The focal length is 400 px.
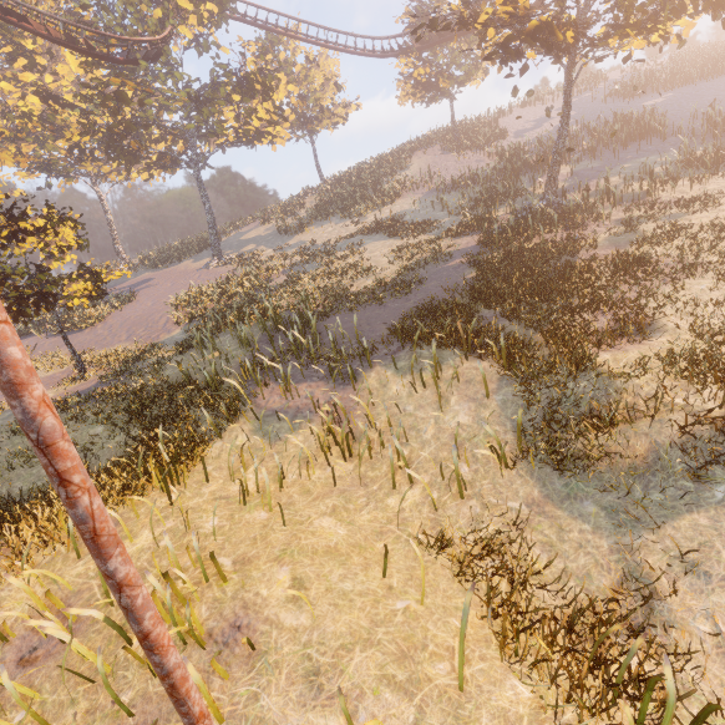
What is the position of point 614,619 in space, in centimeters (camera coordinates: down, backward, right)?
(341, -526, 334)

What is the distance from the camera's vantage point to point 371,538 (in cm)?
696

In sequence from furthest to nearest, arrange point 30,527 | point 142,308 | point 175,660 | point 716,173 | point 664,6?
1. point 142,308
2. point 716,173
3. point 664,6
4. point 30,527
5. point 175,660

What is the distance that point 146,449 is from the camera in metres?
10.5

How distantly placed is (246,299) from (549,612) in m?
18.4

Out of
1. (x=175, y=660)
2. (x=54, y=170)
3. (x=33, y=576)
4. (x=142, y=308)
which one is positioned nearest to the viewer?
(x=175, y=660)

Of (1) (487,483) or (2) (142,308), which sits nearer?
(1) (487,483)

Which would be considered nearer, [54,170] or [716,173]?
[716,173]

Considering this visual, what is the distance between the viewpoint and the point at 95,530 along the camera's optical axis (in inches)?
88.8

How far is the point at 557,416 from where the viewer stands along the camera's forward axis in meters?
8.24

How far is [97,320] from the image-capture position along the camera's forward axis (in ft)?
80.7

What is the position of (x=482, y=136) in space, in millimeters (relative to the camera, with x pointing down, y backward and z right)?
(-21801, -38217, 11594)

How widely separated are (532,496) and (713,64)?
49.1 meters

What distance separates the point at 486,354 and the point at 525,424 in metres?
2.50

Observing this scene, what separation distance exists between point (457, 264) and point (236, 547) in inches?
552

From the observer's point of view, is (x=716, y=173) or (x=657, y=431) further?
(x=716, y=173)

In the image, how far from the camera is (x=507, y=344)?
10.1 m

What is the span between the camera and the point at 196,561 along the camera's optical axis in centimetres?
662

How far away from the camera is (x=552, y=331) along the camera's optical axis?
9983 millimetres

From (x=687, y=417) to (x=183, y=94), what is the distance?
30.0 meters

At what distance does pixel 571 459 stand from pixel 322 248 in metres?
22.8

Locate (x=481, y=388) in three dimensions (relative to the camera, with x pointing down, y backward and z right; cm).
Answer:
(61, -958, 287)

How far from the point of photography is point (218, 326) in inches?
709
